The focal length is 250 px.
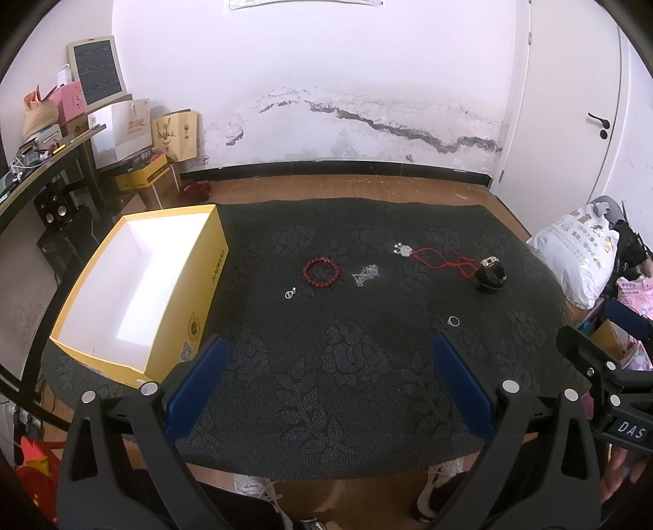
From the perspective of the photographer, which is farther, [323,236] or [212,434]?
[323,236]

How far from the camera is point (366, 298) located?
403 millimetres

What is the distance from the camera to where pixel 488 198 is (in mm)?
1628

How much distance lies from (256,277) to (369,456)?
1.109ft

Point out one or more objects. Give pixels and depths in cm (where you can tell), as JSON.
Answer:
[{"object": "small silver charm", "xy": [290, 292], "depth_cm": 40.9}, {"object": "dark patterned mat", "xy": [327, 387], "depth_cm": 29.8}, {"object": "yellow box", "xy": [206, 285], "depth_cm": 37.0}, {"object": "black watch", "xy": [490, 274], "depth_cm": 40.2}, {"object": "silver ring", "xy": [454, 321]}, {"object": "red-cord pendant", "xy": [403, 250]}]

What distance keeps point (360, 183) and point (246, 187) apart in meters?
0.79

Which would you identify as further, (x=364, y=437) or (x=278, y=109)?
(x=278, y=109)

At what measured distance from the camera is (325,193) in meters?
1.54

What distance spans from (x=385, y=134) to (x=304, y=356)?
164.1cm

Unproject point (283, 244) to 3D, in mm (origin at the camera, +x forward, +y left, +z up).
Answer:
(494, 88, 37)

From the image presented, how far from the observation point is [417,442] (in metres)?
0.24

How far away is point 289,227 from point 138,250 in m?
0.36

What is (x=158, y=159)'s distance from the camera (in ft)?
3.69

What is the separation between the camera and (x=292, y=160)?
64.96 inches

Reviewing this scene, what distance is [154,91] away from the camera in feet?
3.65

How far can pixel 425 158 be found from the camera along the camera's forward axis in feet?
5.43

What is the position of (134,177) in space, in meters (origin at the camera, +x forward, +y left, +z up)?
(1.037, 1.088, 0.484)
